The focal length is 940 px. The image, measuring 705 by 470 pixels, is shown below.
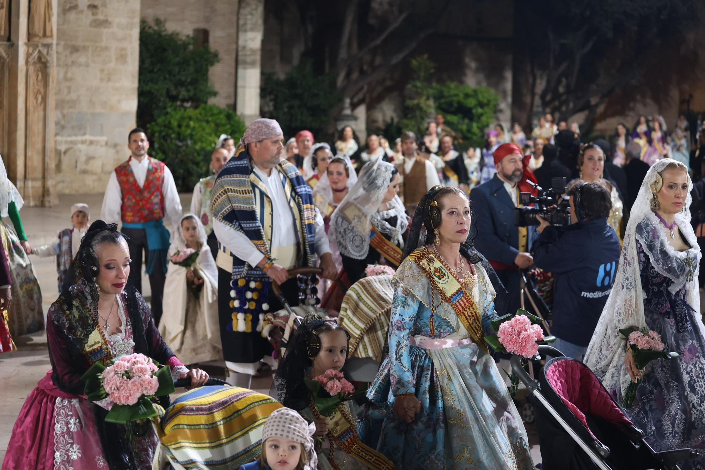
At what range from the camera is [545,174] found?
921 cm

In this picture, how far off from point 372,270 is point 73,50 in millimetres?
12185

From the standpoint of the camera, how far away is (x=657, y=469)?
4.28 metres

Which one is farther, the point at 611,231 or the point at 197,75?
the point at 197,75

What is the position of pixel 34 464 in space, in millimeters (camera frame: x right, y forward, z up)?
(-1383, 4070, -997)

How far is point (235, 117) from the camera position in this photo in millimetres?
19594

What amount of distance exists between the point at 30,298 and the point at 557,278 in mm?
4441

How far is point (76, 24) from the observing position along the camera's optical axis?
1634 cm

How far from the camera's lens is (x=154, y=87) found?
18.6 meters

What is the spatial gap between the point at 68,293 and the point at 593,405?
8.13 feet

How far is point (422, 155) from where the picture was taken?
481 inches

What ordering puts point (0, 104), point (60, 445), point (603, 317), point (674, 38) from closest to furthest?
point (60, 445), point (603, 317), point (0, 104), point (674, 38)

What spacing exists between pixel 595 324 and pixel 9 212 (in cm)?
464

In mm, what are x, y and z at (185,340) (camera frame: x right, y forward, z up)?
(-1295, 7270, -820)

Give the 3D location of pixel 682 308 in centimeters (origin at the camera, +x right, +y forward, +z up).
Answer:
(182, 518, -41)

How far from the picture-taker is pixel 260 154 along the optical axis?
5.84 metres

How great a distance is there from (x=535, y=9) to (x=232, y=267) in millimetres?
25769

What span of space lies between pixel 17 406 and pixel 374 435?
2801 mm

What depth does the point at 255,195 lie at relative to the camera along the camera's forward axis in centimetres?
581

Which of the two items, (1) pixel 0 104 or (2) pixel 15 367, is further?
(1) pixel 0 104

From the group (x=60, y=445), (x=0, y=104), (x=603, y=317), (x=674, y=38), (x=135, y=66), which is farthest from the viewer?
(x=674, y=38)

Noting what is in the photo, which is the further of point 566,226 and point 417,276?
point 566,226

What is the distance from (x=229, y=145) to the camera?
9.26 metres
